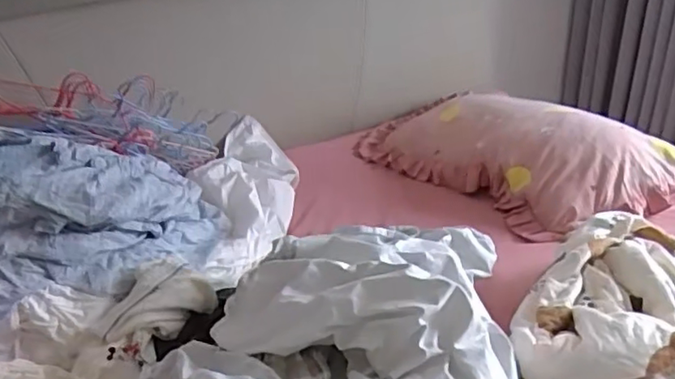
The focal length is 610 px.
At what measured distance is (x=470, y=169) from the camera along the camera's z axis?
1464 mm

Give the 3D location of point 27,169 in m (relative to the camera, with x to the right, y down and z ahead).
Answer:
(-0.558, -0.036, 1.103)

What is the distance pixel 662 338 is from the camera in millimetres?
812

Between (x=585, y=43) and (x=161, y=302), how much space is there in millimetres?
1901

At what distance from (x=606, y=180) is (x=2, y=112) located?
1247 mm

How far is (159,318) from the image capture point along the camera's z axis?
1.00 m

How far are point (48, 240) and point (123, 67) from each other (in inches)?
24.87

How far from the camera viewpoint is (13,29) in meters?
1.35

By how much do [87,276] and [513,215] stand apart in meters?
0.87

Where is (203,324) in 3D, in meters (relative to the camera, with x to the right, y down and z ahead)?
(-0.230, 0.231, 1.051)

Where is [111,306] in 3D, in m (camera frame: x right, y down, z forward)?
(-0.381, 0.198, 1.035)

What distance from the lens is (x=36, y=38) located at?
138.4 cm

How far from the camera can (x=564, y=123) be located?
138.6 centimetres

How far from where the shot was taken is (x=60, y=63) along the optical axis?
1.43 metres

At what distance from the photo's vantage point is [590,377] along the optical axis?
0.81 metres

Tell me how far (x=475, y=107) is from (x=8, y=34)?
3.593 feet

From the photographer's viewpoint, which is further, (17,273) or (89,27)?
(89,27)

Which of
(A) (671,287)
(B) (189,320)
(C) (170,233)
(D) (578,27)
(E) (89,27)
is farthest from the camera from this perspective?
(D) (578,27)

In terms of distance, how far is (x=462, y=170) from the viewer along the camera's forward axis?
1.48m

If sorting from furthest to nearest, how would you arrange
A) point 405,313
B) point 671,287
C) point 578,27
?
point 578,27, point 671,287, point 405,313

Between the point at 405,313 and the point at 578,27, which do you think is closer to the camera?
the point at 405,313

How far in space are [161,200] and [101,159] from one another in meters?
0.17

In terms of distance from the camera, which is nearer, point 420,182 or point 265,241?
point 265,241
